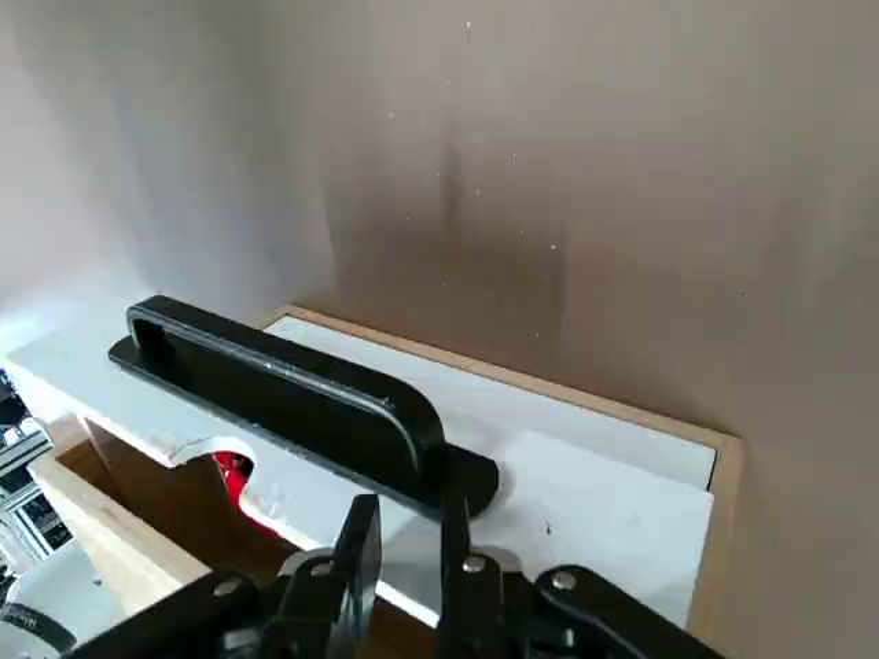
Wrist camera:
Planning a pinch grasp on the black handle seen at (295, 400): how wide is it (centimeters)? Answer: It measures about 4.0 cm.
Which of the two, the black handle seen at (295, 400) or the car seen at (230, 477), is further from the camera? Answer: That would be the car.
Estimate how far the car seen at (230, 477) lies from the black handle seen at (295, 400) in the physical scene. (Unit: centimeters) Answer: Estimated: 7.0 cm.
